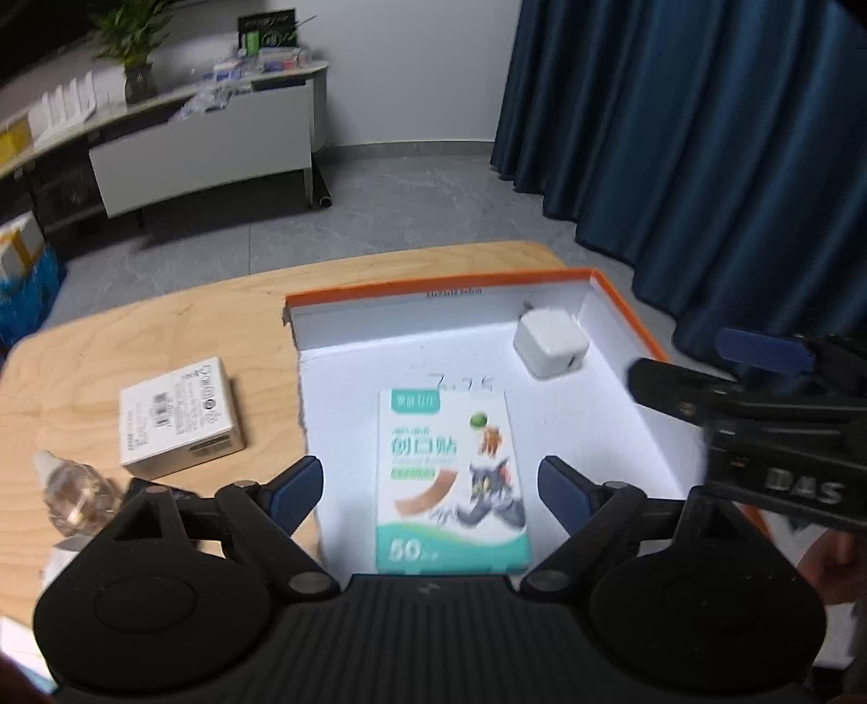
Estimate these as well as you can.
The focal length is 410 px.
Which vertical edge of the picture, right or left, is nearest to the white carton near x=179, y=421? left
Someone directly behind the camera, looking where it looks, wants to face the white carton near x=179, y=421. Should they turn left or right? left
